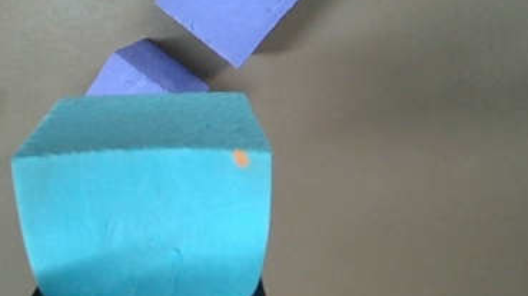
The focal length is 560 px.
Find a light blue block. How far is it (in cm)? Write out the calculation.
Location: (143, 190)
Endpoints: (26, 244), (267, 237)
Size in the image = sqrt((267 - 26)^2 + (244 - 237)^2) = 241 px
Real size ≈ 5.6 cm
Depth = focal length * real size / size in the image = 560 * 5.6 / 241 = 13.0 cm
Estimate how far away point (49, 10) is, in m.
0.396
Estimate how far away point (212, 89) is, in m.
0.384
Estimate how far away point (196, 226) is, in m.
0.127
